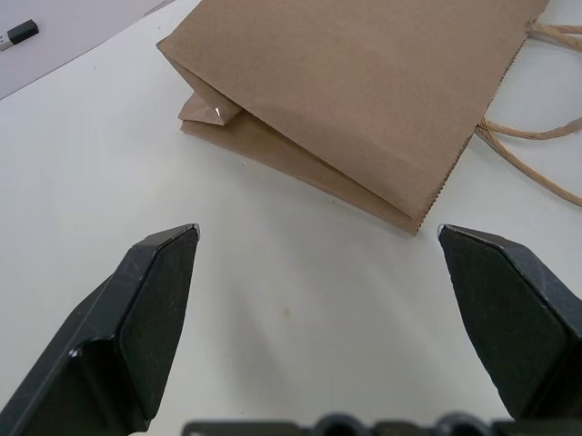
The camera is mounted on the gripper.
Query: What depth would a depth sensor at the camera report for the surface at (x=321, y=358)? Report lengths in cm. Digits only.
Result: 14.2
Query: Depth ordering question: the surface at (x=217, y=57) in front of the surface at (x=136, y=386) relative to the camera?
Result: no
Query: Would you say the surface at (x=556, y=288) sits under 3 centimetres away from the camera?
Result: no
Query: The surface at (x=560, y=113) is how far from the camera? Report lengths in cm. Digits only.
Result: 17.1
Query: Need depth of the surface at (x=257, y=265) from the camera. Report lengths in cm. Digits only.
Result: 16.4
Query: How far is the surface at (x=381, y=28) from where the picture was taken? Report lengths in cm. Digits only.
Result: 17.2
